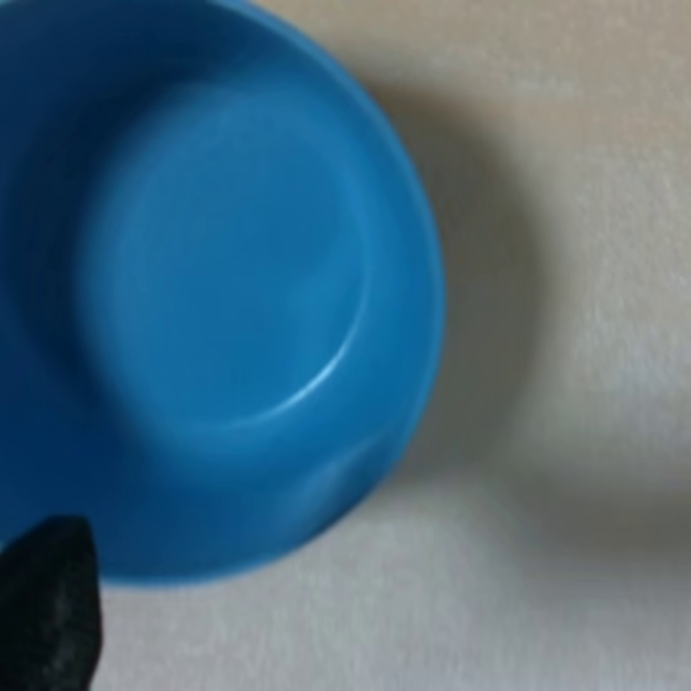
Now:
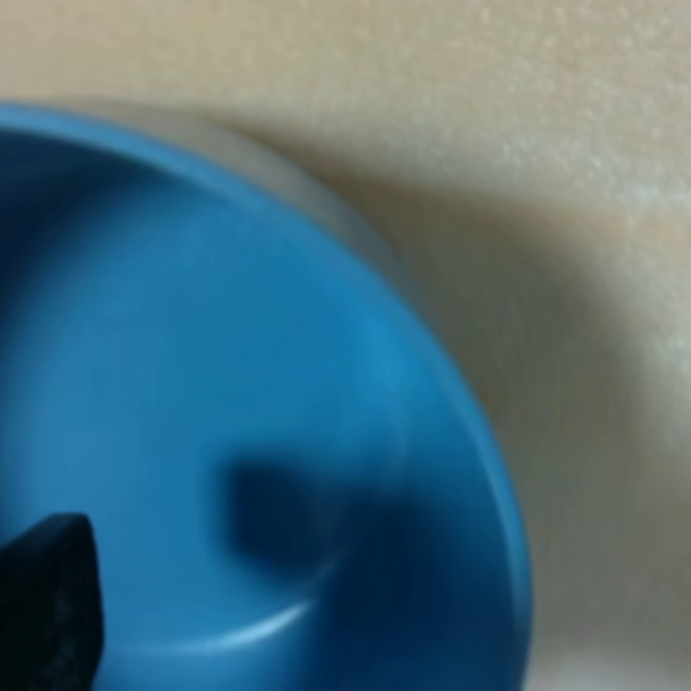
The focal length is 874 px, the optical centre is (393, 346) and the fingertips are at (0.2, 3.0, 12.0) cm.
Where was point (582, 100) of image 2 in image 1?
[483, 21]
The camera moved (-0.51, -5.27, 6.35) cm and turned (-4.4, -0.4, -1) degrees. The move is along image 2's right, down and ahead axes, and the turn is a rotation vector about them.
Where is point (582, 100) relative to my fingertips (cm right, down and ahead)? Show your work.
Same point in image 1: (483, 21)
Lens distortion: small
Without the rotation = (483, 21) rotated by (4.4, 0.4, 1) degrees = (499, -56)
Disparity in y = -56 - 100 = -156 px
Pixels from centre = -56 - 346 = -402 px
Depth = (focal length * move down - pixels from centre * move ahead) / disparity = (874 * (-5.27) - (-402) * 6.35) / (-156) = (-4605.98 - (-2552.7)) / (-156) = -2053.28 / (-156) = 13.2 cm
Right of the camera = (x - centre x) * depth / focal length = (582 - 393) * 13.2 / 874 = 2.9 cm
Down from the camera = (y - centre y) * depth / focal length = (100 - 346) * 13.2 / 874 = -3.7 cm
From the fingertips = (right, down, depth) - fingertips = (2.9, -3.7, 13.2) - (0.2, 3.0, 12.0) = (2.7, -6.7, 1.2) cm
Would closing now pinch that exact spot? no
